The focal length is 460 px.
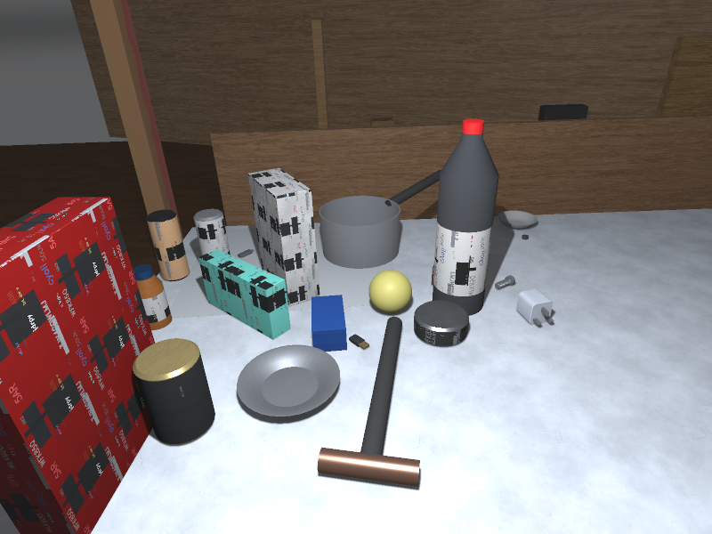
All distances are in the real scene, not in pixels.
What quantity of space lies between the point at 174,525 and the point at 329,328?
0.313 m

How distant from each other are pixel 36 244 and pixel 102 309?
10.9 centimetres

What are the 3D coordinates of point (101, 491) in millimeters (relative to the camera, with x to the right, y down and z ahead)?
(-265, 235, 477)

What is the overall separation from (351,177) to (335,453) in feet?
3.393

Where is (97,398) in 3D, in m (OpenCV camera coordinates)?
(-0.265, 0.135, 0.468)

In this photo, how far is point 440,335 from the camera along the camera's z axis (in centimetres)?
68.5

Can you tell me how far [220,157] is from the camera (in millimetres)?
1380

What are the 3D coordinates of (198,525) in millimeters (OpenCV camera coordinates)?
(-161, 263, 464)

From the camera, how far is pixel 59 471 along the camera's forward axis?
1.363 feet

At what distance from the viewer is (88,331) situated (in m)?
0.454

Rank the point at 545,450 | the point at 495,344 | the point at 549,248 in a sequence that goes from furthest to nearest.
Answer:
the point at 549,248, the point at 495,344, the point at 545,450

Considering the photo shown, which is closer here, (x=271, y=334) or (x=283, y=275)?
(x=271, y=334)

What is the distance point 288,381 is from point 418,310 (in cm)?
23.2

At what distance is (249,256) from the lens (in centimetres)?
98.7

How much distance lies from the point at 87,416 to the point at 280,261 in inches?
15.40

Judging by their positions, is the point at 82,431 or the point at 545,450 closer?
the point at 82,431

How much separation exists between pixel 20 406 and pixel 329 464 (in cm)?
29.3

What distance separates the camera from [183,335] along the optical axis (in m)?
0.746

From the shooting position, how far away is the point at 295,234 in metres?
0.755

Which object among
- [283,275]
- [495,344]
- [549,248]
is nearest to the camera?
[495,344]

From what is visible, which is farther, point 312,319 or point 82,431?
point 312,319

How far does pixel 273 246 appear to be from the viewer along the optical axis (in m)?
0.799

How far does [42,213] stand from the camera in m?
0.450
